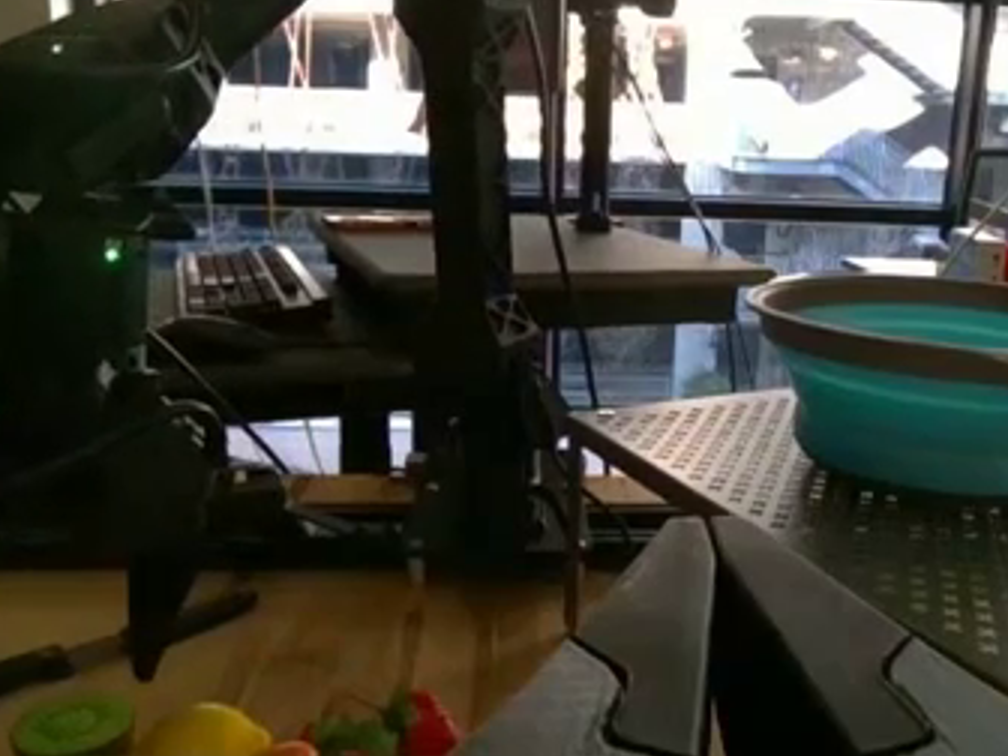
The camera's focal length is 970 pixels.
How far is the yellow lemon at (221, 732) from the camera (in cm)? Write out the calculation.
True size ≈ 5.0 cm
Endpoints: (148, 732), (268, 732)
Apparent size = 268 − 148 = 120 px
Depth = focal length × true size ÷ apparent size = 970 × 5.0 ÷ 120 = 40.4 cm
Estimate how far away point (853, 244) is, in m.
3.56
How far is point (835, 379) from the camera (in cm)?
42.4
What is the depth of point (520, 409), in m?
0.64
